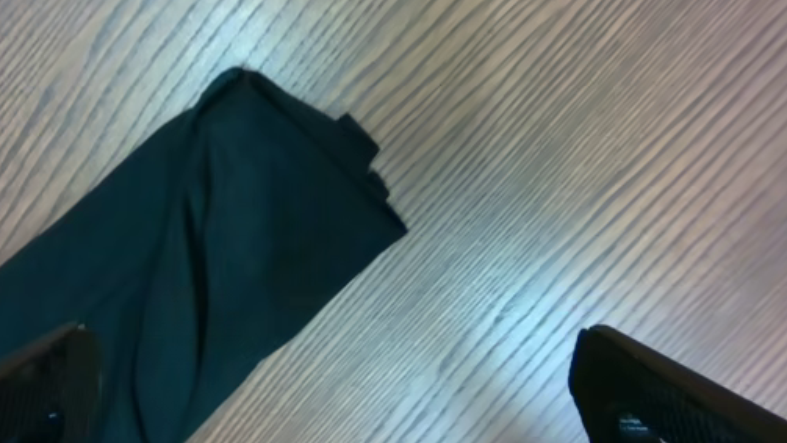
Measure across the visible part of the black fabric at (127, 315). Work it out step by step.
Real span ≈ 14.8 cm
Edges: (53, 226), (209, 412)
Apparent span = √((209 - 53)² + (412 - 226)²) = 243 px
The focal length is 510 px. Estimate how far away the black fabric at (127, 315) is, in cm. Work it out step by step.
Depth = focal length · real span / apparent span = 510 · 14.8 / 243 = 31.1 cm
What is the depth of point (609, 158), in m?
0.299
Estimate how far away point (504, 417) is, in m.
0.324
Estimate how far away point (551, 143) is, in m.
0.297
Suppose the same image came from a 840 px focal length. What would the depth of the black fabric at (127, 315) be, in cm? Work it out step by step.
Depth = focal length · real span / apparent span = 840 · 14.8 / 243 = 51.2 cm
